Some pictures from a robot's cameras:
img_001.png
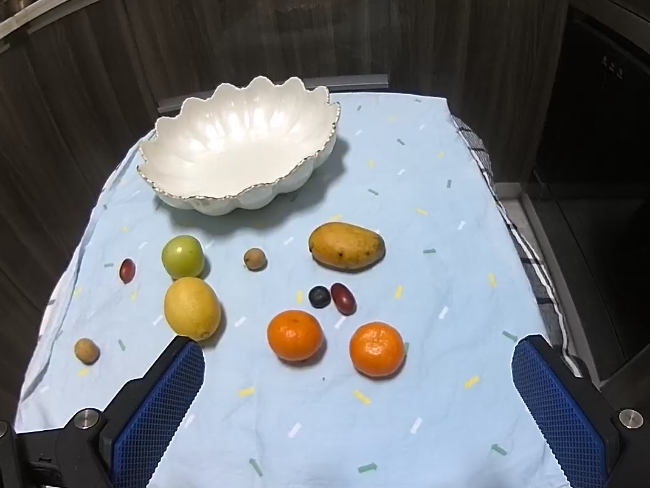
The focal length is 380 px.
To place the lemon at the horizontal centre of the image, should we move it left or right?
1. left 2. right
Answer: 2
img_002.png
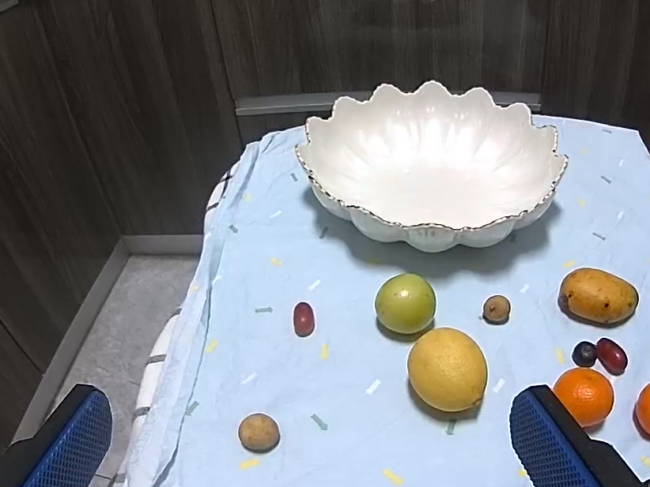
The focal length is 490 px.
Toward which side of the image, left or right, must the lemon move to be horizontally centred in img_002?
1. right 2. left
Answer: 2
